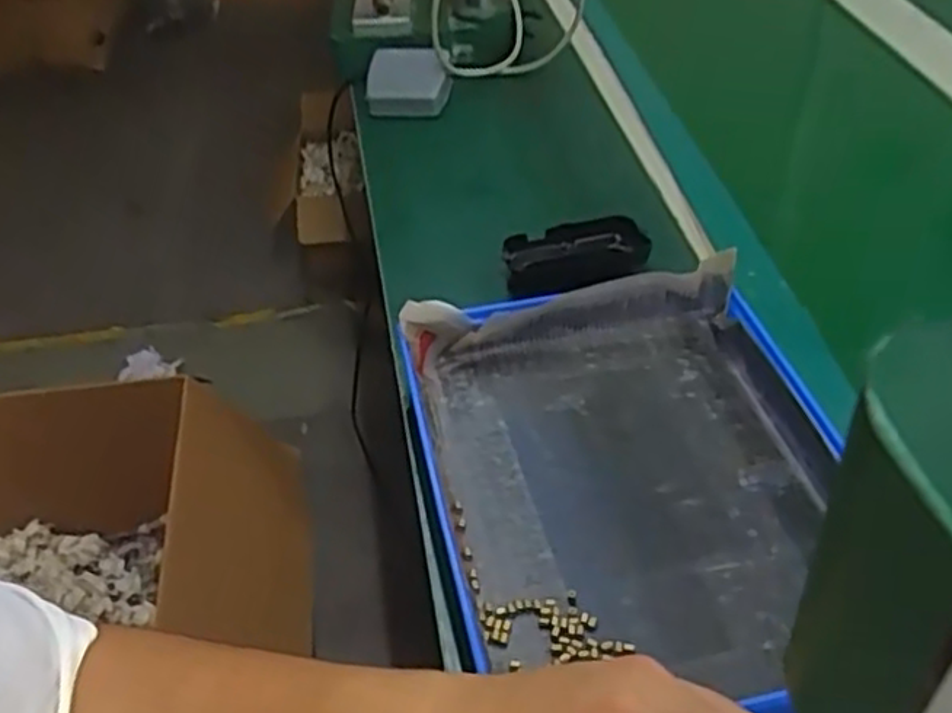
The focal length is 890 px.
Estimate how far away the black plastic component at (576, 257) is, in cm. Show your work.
Endpoints: (506, 273), (651, 240)
Real span ≈ 11.5 cm
Span in pixels = sqrt((651 - 506)^2 + (273 - 240)^2) = 149 px
Distance = focal length * real span / span in pixels = 890 * 11.5 / 149 = 68.7 cm
